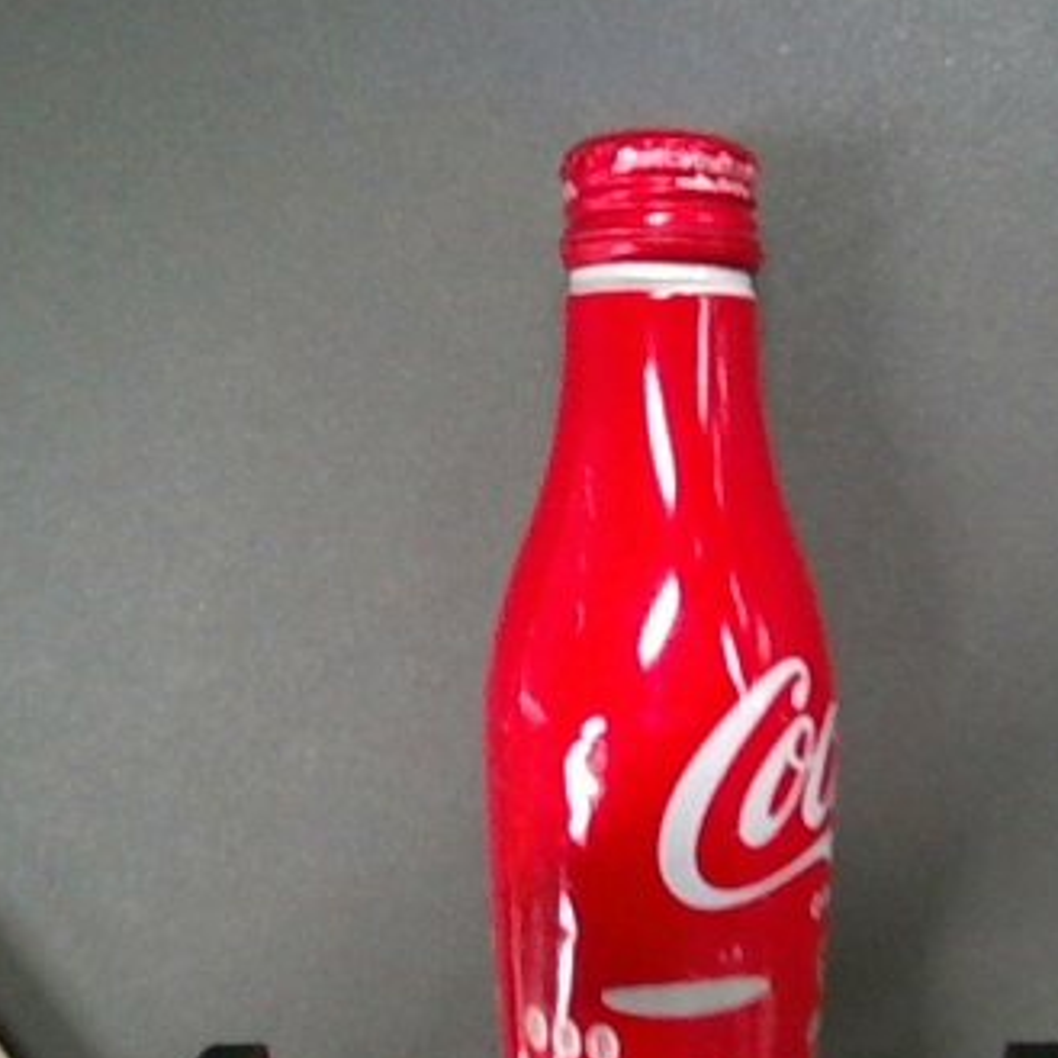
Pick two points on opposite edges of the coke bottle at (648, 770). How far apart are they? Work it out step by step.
Physical size ≈ 4.9 cm
Endpoints: (487, 770), (834, 770)
Apparent size = 834 - 487 = 347 px
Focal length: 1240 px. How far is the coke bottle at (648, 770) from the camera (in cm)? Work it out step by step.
Distance from the camera = focal length × physical size / apparent size = 1240 × 4.9 / 347 = 17.5 cm
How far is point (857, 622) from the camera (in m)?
0.207
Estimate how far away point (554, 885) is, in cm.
16.8
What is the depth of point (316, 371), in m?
0.211
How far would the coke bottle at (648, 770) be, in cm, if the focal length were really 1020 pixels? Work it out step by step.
Distance from the camera = focal length × physical size / apparent size = 1020 × 4.9 / 347 = 14.4 cm
